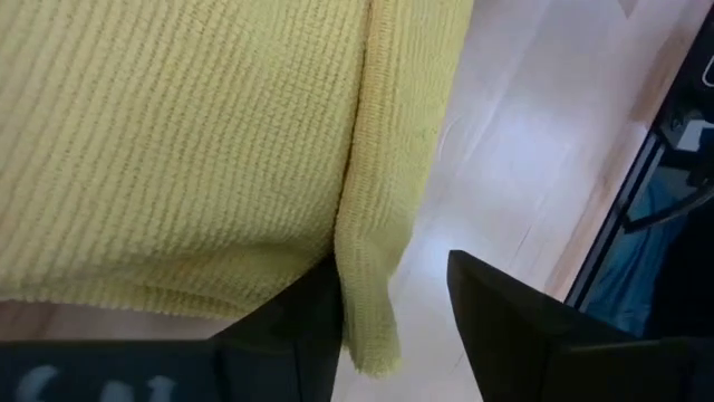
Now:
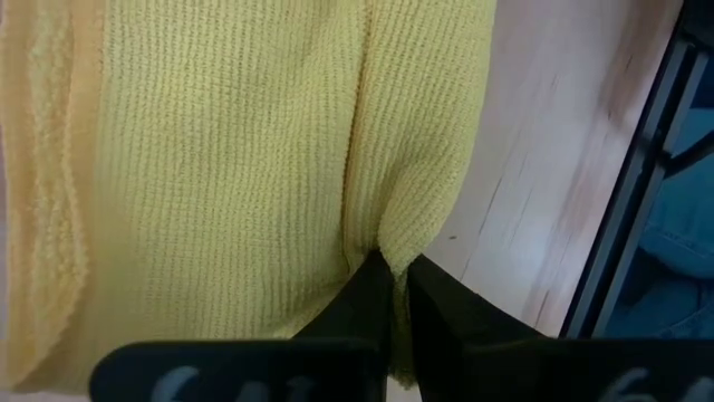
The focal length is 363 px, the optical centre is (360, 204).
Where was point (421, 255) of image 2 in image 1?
on the gripper
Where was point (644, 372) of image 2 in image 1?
on the gripper
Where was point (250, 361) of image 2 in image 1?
on the gripper
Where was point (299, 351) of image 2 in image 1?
on the gripper
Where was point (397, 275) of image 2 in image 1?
on the gripper
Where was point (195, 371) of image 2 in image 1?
on the gripper
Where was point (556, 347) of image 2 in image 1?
on the gripper
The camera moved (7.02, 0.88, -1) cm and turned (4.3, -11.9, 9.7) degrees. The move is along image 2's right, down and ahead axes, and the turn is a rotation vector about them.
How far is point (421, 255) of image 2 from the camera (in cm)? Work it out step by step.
In image 1: it moves with the camera, so can't triangulate
Depth ≈ 10.0 cm
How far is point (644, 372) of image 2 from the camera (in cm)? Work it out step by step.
In image 1: it moves with the camera, so can't triangulate
Depth ≈ 3.5 cm
